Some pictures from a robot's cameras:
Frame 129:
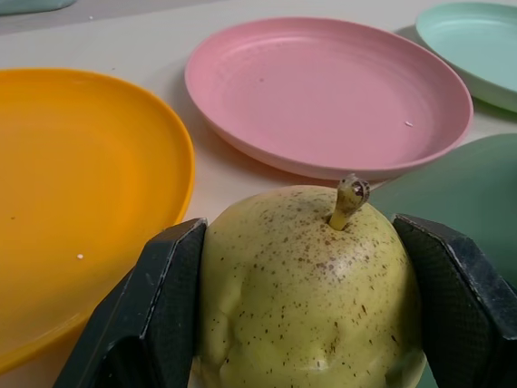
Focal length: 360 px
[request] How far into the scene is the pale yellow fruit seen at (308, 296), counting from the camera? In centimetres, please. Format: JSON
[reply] {"value_cm": 7.1}
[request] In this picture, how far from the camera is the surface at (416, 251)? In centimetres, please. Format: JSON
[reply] {"value_cm": 8.6}
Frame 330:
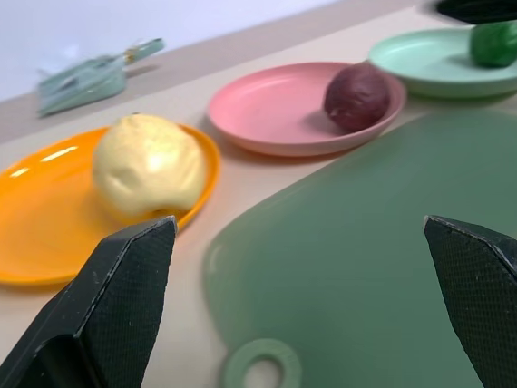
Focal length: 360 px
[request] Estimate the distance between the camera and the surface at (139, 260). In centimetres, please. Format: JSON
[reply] {"value_cm": 7.7}
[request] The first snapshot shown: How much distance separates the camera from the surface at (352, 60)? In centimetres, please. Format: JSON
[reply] {"value_cm": 30.1}
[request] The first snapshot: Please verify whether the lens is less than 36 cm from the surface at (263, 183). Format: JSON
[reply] {"value": true}
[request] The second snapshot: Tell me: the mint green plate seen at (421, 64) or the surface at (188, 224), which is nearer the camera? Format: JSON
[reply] {"value": "surface at (188, 224)"}
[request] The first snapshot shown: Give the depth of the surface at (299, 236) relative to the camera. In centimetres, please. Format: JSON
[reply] {"value_cm": 7.8}
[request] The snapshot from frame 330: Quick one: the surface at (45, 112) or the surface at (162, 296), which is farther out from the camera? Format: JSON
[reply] {"value": "surface at (45, 112)"}
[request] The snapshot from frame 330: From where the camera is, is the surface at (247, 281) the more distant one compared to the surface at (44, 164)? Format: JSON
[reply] {"value": false}
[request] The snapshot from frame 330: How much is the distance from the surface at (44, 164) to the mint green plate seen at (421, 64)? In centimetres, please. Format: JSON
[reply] {"value_cm": 43.4}
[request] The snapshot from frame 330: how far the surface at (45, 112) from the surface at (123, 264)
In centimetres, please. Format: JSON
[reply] {"value_cm": 50.9}
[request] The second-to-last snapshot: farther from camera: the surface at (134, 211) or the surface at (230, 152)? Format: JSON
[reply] {"value": "surface at (230, 152)"}
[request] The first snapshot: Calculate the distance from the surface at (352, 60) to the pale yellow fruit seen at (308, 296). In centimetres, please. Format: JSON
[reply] {"value_cm": 27.5}
